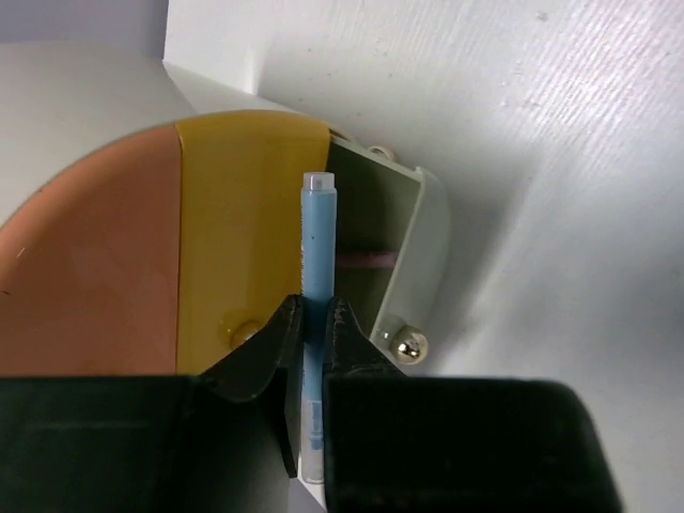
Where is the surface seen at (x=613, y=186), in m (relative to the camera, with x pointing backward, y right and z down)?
(-0.215, 0.145, -0.038)

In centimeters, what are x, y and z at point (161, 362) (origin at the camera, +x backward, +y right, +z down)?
(-18.5, -7.6, 4.5)

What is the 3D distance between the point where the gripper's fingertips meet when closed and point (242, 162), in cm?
6.9

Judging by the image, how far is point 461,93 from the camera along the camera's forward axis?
0.829ft

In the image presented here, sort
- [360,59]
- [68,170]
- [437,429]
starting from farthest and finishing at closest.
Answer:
1. [360,59]
2. [68,170]
3. [437,429]

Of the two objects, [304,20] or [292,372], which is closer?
[292,372]

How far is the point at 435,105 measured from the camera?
0.870 ft

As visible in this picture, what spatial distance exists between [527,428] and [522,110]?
0.794 ft

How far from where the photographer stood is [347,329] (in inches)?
4.30

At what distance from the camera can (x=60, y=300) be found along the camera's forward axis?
0.141m

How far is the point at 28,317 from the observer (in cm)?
13.5

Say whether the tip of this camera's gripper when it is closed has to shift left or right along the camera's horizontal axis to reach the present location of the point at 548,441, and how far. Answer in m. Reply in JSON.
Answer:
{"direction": "right", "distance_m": 0.021}

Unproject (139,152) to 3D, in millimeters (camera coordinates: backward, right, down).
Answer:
(-140, -66, -36)

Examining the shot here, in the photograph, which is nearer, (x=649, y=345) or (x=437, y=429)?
(x=437, y=429)

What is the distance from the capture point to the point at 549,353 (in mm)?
258

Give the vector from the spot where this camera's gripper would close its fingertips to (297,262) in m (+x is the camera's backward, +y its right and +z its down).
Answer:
(-0.077, -0.014, -0.016)

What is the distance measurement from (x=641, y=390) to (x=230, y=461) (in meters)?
0.261

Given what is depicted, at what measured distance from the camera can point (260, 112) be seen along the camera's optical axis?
175 millimetres

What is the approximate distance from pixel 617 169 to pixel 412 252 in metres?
0.115

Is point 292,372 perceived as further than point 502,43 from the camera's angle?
No

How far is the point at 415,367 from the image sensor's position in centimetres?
32.9

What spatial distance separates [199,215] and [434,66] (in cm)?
18.0

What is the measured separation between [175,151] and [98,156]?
0.99 inches

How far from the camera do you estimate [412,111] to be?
277mm

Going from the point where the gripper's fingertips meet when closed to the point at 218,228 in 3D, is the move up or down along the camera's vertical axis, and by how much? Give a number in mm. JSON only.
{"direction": "up", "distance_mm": 30}

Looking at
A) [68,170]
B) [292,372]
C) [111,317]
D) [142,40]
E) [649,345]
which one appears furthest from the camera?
[142,40]

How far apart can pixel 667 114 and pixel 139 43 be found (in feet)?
1.493
